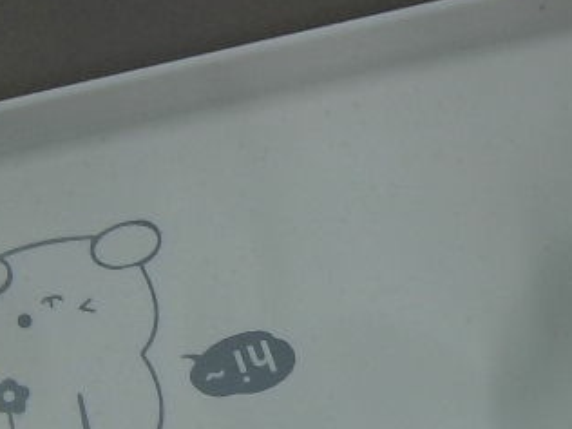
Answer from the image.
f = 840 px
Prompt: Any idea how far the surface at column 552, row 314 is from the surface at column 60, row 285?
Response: 5.2 inches

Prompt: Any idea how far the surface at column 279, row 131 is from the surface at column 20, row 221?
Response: 2.9 inches

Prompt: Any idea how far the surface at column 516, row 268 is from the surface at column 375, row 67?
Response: 2.6 inches

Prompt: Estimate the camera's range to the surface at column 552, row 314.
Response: 8.5 inches

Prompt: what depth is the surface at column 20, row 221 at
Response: 9.4 inches

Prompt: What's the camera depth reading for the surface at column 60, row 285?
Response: 9.2 inches

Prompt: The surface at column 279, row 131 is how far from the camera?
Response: 9.0 inches

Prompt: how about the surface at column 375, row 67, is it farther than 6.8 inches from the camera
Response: yes

